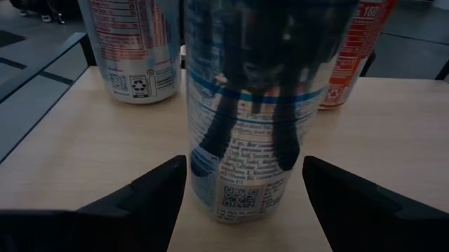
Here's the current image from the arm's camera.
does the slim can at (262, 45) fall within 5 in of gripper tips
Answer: Yes
